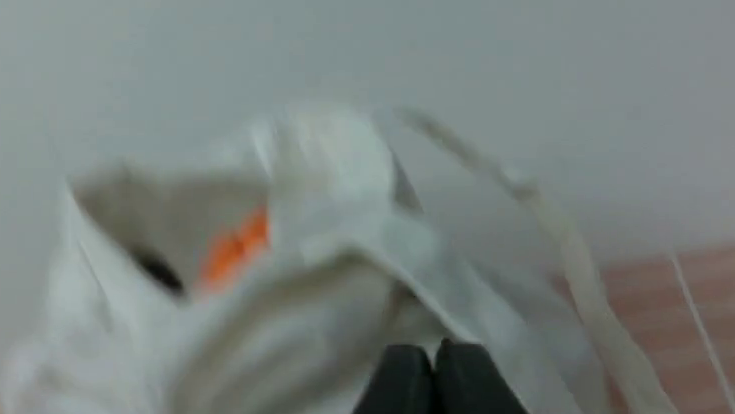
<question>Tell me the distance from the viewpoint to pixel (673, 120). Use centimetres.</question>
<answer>It's 55.2 centimetres away.</answer>
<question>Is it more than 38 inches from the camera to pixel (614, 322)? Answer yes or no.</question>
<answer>No</answer>
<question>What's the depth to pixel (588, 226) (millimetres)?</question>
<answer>592 millimetres, roughly.</answer>
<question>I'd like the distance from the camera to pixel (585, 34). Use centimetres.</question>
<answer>Approximately 53.1 centimetres.</answer>
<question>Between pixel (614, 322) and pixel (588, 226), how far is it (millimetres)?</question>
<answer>It comes to 111 millimetres.</answer>
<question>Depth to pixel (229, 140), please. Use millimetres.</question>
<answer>Depth: 584 millimetres.</answer>
